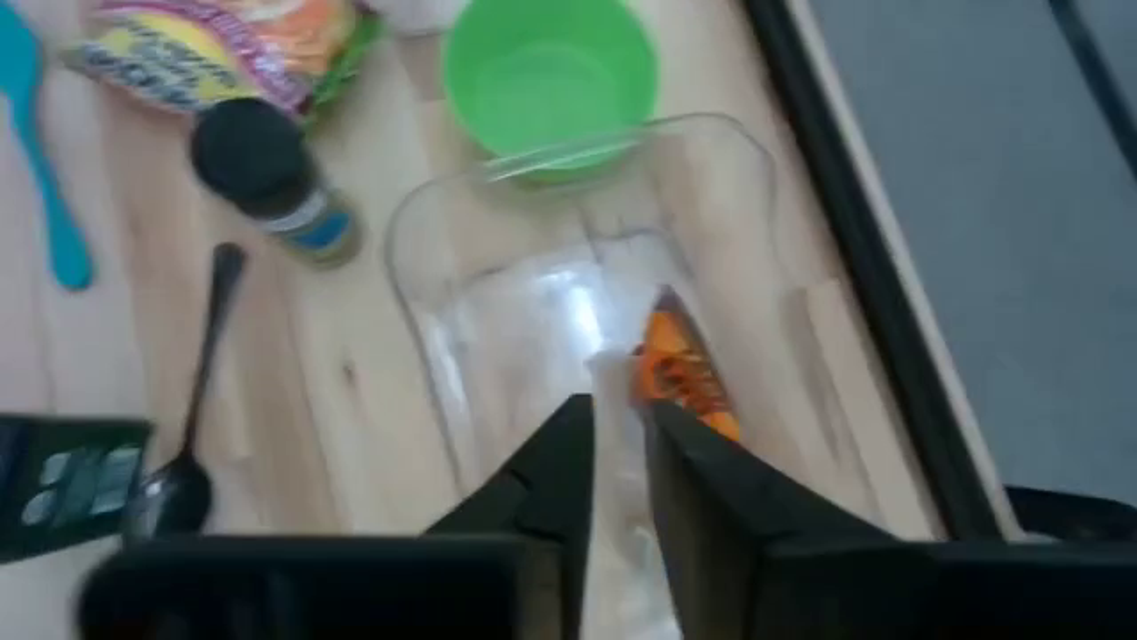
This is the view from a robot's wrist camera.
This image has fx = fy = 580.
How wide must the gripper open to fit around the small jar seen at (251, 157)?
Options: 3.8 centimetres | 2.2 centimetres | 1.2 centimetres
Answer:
3.8 centimetres
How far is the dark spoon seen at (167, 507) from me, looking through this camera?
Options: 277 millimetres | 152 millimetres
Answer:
277 millimetres
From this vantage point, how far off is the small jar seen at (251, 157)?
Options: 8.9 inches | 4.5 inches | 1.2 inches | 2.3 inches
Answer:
8.9 inches
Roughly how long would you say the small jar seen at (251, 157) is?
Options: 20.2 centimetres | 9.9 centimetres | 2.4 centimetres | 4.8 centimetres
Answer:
9.9 centimetres
